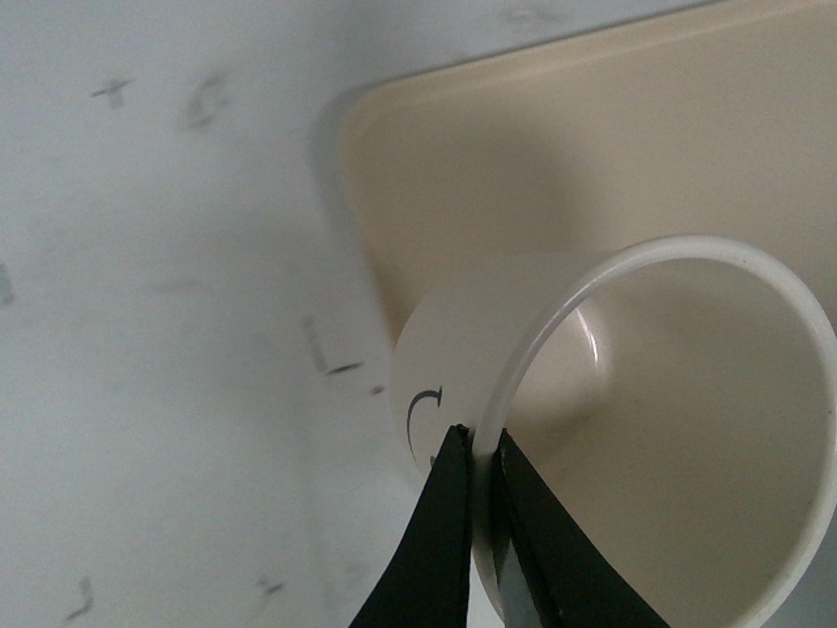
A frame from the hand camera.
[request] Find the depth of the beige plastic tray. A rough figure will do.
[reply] 28 cm
